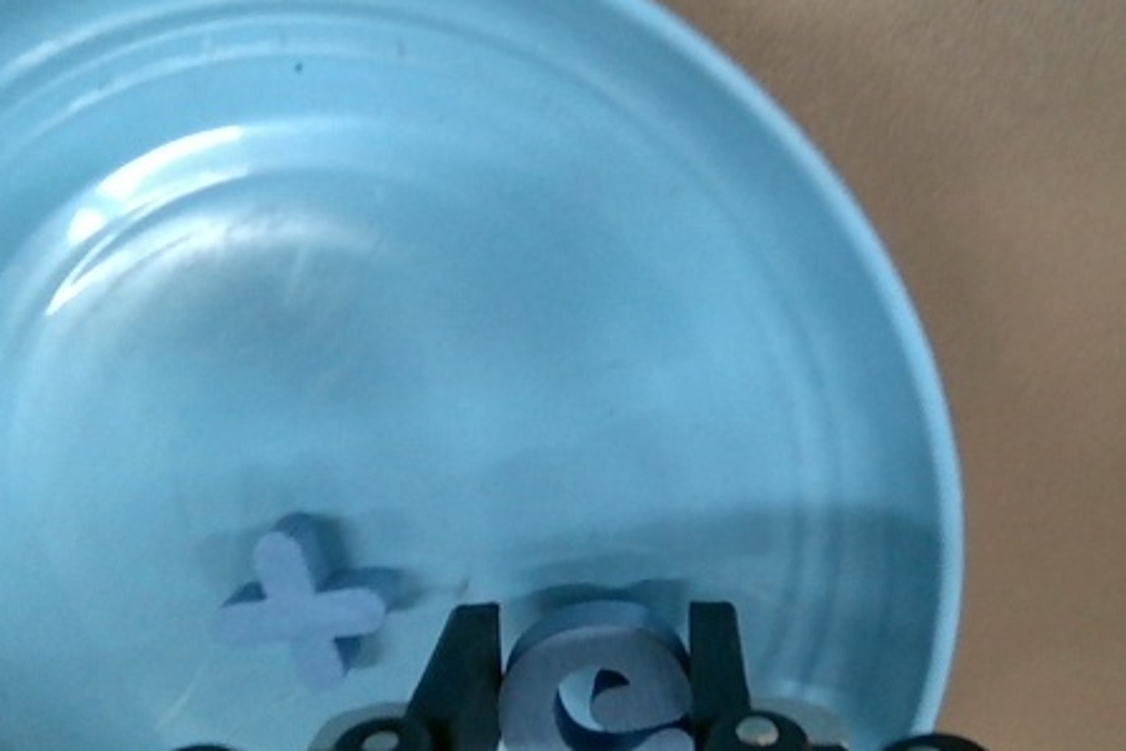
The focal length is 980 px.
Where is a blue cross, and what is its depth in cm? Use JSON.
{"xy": [301, 606], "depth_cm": 16.2}
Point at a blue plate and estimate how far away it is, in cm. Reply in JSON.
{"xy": [273, 197], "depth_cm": 15.5}
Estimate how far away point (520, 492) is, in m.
0.165
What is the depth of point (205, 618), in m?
0.171
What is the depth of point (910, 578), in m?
0.149
